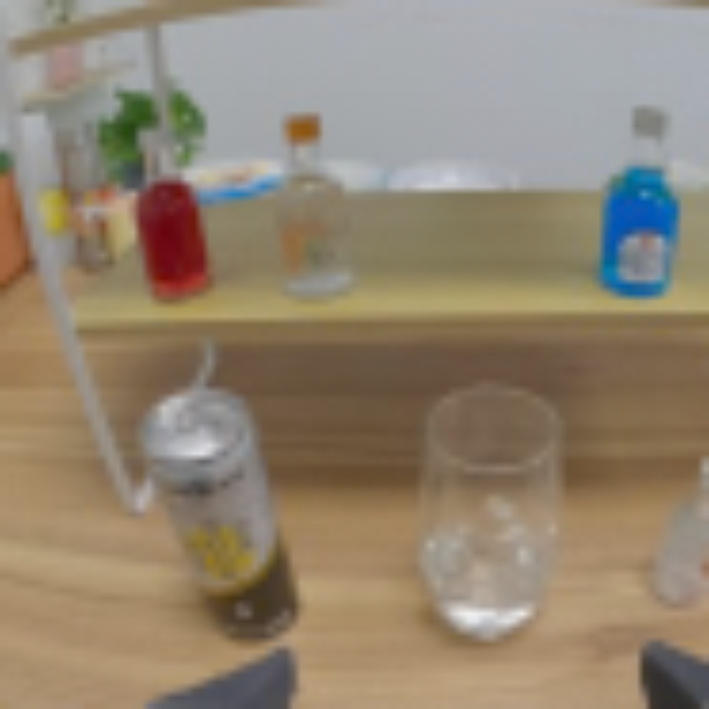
**what is distance of the spot at pixel (80,163) to the camera**
around 76.6 cm

**Need depth of the spot at pixel (293,19) from the camera.**
around 191.2 cm

**Which is at less depth: the spot at pixel (445,3) or the spot at pixel (285,430)?**
the spot at pixel (285,430)

